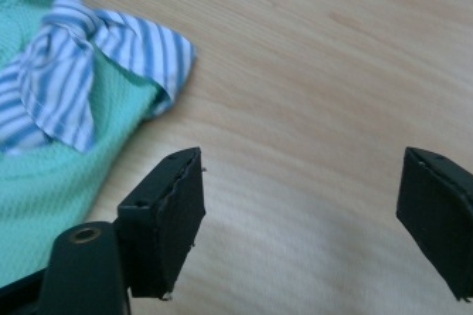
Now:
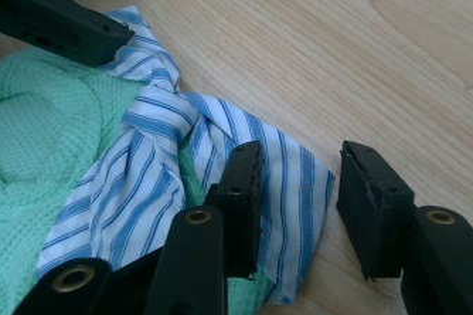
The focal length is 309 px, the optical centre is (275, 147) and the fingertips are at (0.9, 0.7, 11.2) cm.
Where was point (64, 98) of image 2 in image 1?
out of view
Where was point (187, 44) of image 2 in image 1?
out of view
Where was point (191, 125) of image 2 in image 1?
[95, 25]
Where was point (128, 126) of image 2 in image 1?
[47, 22]
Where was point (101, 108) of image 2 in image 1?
[19, 26]
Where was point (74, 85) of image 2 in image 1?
out of view
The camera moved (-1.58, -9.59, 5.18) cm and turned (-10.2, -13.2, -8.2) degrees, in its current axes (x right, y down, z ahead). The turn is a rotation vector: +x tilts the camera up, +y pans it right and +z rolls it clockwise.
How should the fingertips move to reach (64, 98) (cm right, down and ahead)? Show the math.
In image 1: out of view, so can't triangulate
Depth by eye ≈ 13.0 cm
Right of the camera = (x - centre x) · depth / focal length = (64 - 275) · 13.0 / 309 = -8.9 cm
Down from the camera = (y - centre y) · depth / focal length = (98 - 147) · 13.0 / 309 = -2.1 cm
From the fingertips = (right, down, depth) - fingertips = (-8.9, -2.1, 13.0) - (0.9, 0.7, 11.2) = (-9.8, -2.8, 1.8) cm
Is that point where the fingertips would close? no
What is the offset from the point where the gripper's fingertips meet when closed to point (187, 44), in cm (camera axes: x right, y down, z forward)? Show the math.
In image 1: out of view, so can't triangulate
Depth by eye ≈ 14.0 cm
Right of the camera = (x - centre x) · depth / focal length = (187 - 275) · 14.0 / 309 = -4.0 cm
Down from the camera = (y - centre y) · depth / focal length = (44 - 147) · 14.0 / 309 = -4.7 cm
From the fingertips = (right, down, depth) - fingertips = (-4.0, -4.7, 14.0) - (0.9, 0.7, 11.2) = (-4.9, -5.4, 2.8) cm
Is that point where the fingertips would close? no
